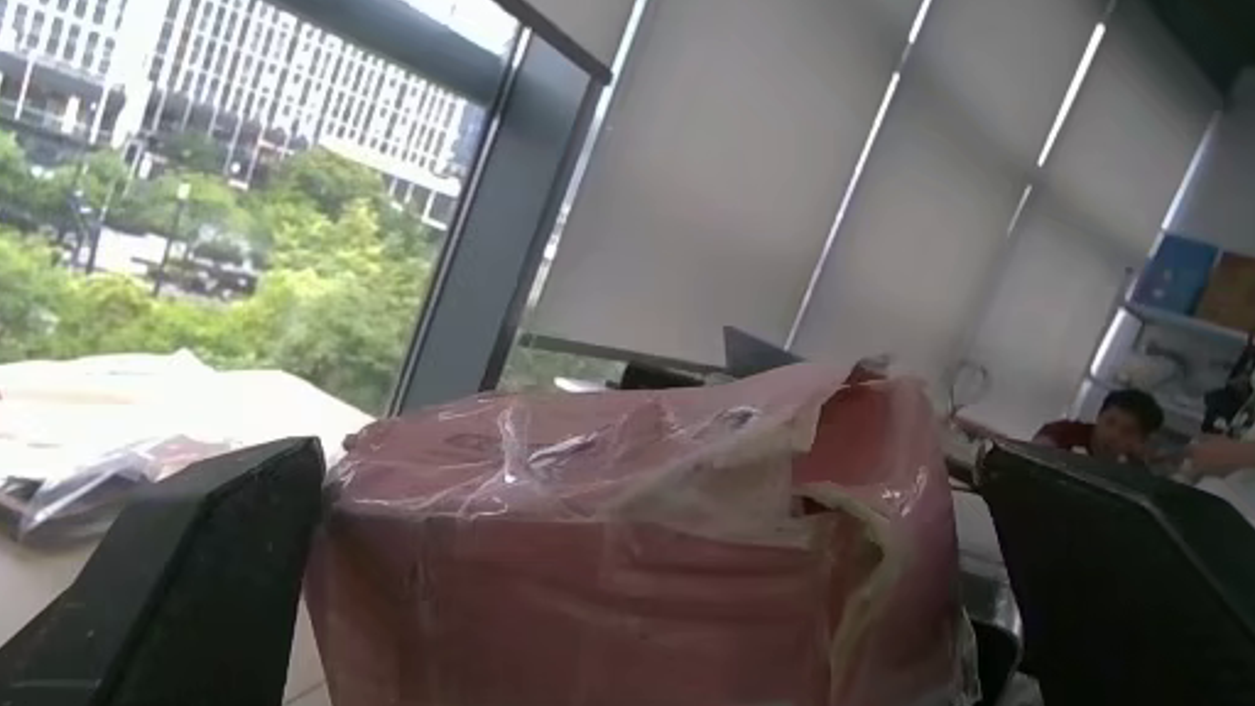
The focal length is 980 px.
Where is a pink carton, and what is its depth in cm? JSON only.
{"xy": [636, 631], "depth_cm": 8.5}
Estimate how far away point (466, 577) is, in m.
0.089
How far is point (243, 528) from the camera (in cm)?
8.1
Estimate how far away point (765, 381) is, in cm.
10.2
